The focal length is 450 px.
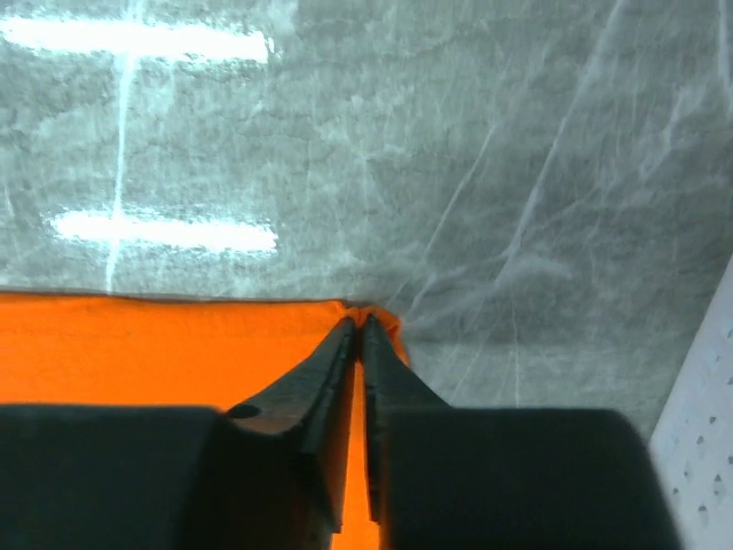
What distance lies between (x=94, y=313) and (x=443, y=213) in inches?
4.74

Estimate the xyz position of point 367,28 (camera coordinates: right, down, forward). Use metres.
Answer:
(-0.002, -0.061, 0.111)

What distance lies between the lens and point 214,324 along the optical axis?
15.2cm

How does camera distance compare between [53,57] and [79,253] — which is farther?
[79,253]

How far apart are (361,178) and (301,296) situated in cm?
4.4

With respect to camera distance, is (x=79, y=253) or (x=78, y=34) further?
(x=79, y=253)

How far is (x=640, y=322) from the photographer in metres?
0.147

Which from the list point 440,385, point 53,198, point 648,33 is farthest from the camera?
point 440,385

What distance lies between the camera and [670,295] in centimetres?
14.3

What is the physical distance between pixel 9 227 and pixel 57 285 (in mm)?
22

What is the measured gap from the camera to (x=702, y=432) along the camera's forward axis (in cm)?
12.6

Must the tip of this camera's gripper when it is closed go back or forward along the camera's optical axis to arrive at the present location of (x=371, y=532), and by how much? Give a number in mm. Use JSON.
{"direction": "forward", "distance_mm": 50}

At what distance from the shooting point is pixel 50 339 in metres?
0.156

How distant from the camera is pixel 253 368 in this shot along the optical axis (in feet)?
0.526

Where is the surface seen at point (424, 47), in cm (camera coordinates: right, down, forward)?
(1.2, -5.6, 11.2)

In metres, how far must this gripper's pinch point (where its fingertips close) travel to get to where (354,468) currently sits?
0.068

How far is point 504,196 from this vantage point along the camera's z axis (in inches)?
5.09

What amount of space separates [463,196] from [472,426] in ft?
0.340

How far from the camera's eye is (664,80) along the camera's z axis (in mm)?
114

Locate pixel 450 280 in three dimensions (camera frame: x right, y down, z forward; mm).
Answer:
(24, 2, 142)

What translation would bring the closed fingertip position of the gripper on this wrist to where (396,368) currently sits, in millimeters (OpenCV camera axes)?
(10, 3, -50)

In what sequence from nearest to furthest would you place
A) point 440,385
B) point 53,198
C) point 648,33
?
point 648,33 → point 53,198 → point 440,385

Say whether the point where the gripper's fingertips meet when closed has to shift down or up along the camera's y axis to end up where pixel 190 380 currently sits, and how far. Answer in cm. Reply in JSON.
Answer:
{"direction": "down", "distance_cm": 2.1}

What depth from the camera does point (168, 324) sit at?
152 mm

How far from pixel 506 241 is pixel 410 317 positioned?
0.040 m

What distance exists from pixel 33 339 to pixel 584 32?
19.7 centimetres
